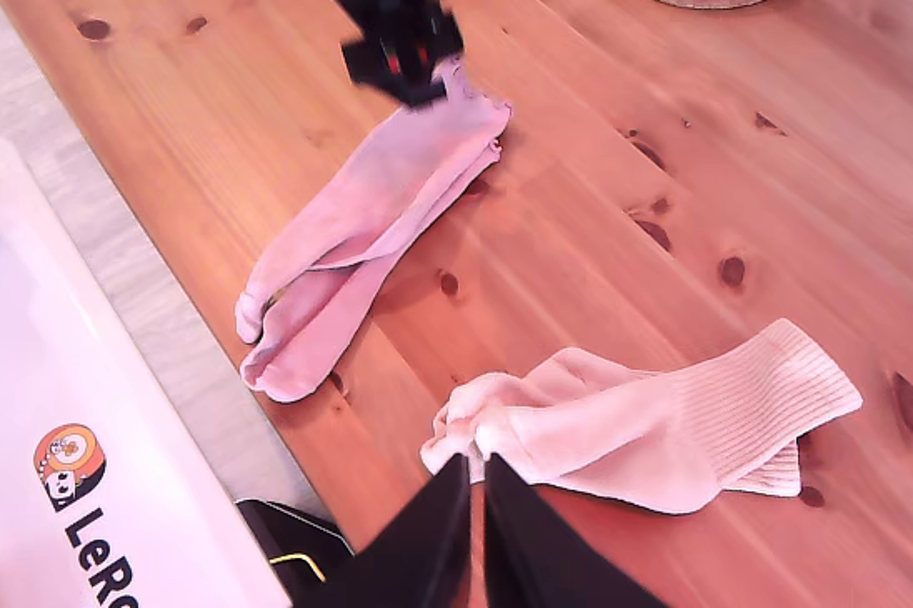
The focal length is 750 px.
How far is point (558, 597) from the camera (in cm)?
8.4
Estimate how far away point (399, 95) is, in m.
0.39
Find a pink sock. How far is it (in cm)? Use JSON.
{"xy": [655, 440], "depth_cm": 40.3}
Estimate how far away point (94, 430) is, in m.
0.43
